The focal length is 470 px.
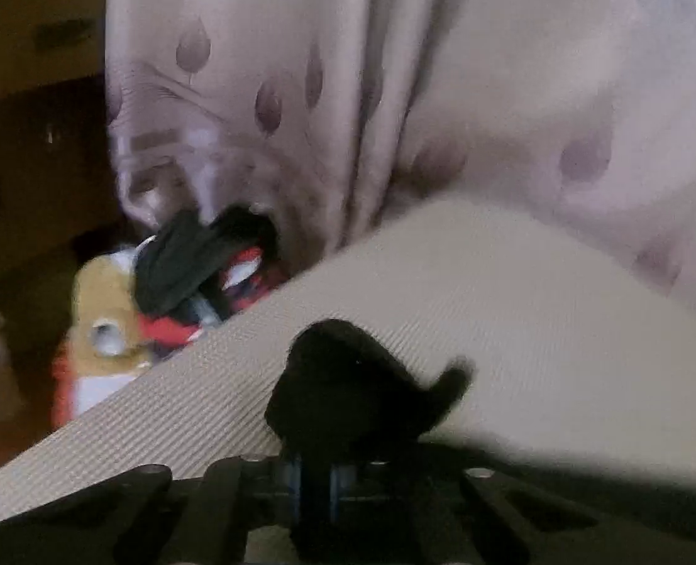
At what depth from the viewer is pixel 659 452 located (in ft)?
0.829

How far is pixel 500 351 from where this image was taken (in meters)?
0.303

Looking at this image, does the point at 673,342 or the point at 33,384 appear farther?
the point at 33,384

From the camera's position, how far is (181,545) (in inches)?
2.40

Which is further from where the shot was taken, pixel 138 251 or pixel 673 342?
pixel 138 251

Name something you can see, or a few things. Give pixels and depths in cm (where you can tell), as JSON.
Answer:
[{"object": "yellow soft toy", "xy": [102, 311]}, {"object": "black garment", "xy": [354, 393]}, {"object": "beige cushion", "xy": [517, 317], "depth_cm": 34.4}]

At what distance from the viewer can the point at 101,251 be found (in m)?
0.706

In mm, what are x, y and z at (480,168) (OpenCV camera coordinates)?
(148, -129, 501)

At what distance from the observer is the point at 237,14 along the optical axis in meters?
0.543

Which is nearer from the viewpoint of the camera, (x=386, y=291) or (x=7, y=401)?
(x=386, y=291)

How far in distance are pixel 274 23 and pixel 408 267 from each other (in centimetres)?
37.6

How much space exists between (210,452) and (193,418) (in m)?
0.021

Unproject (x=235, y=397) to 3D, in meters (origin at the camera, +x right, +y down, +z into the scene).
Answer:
(-0.055, 0.056, 0.221)

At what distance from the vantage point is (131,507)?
70 millimetres

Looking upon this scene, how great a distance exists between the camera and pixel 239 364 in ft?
0.786

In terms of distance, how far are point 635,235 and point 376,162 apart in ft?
1.012

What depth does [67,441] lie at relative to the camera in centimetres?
17.2

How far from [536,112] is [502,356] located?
0.938ft
